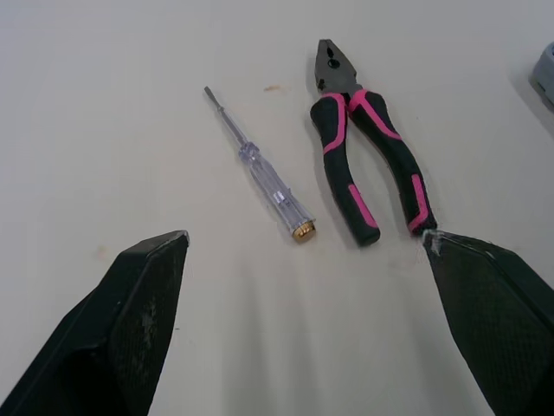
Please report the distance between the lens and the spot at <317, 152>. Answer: 211mm
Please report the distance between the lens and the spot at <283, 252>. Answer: 182mm
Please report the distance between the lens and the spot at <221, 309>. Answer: 169mm
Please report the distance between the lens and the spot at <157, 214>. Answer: 192mm
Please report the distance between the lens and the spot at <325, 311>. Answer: 169mm
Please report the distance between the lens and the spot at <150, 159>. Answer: 209mm
